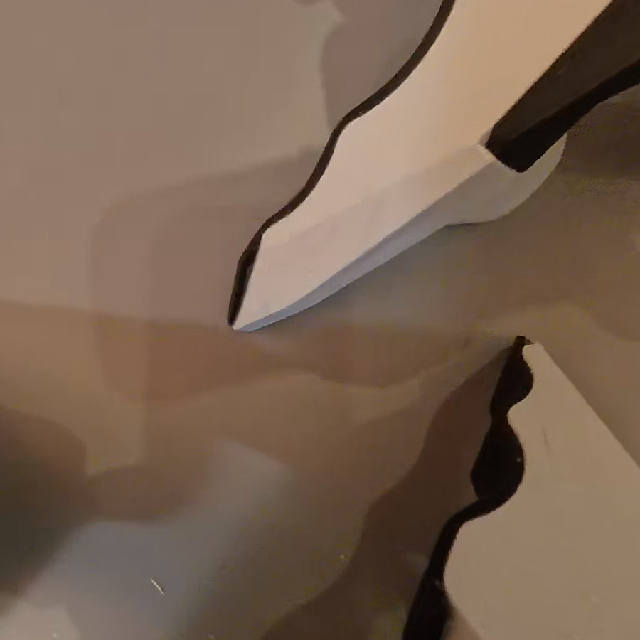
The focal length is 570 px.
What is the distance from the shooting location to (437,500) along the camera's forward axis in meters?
0.142

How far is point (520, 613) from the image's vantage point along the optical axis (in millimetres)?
71

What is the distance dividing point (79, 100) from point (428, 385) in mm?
113

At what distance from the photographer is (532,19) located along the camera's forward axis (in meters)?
0.096

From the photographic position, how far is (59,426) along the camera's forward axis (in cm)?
12.4

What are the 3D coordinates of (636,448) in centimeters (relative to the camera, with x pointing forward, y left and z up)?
(15.6, -7.2, -3.2)

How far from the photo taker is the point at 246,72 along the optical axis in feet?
0.507

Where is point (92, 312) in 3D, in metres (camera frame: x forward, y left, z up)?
(0.132, 0.056, 0.001)

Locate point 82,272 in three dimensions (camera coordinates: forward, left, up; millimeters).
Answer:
(133, 59, 11)

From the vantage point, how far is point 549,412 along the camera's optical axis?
0.361 ft

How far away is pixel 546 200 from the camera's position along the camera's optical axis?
16.5 centimetres

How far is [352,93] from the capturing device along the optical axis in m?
0.160

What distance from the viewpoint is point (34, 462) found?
121 millimetres

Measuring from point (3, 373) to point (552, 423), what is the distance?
0.114 meters
